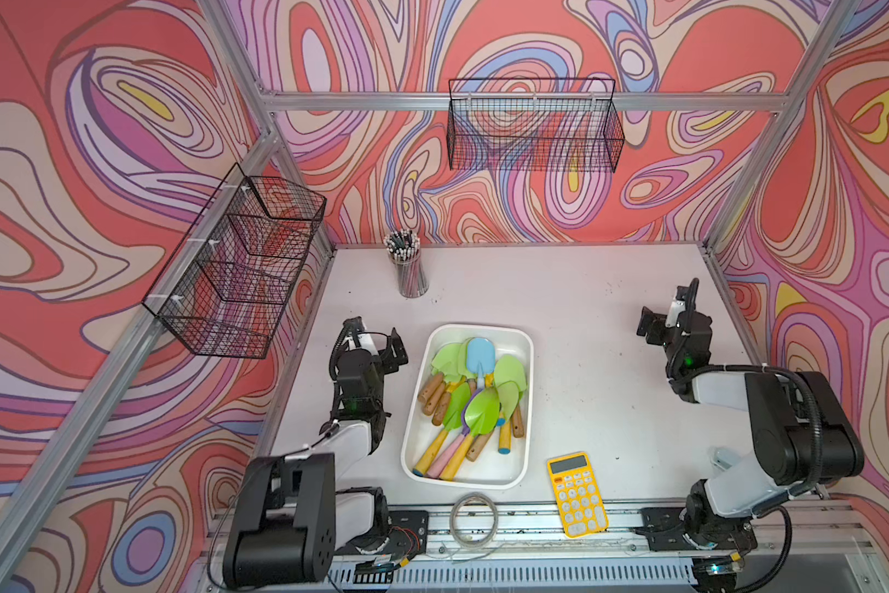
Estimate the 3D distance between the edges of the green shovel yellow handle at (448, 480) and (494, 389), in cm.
19.7
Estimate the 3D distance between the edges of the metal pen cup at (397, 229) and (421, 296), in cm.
19.5
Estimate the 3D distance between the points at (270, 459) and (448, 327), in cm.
52.9
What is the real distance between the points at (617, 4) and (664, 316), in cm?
63.8
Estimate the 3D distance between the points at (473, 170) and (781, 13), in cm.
72.8
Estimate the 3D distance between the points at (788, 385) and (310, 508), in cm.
60.2
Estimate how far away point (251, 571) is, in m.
0.405
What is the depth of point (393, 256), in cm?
98.0
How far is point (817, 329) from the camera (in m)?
0.848
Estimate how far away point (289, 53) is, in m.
0.844
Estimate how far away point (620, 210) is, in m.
1.173
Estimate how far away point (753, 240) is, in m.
1.072
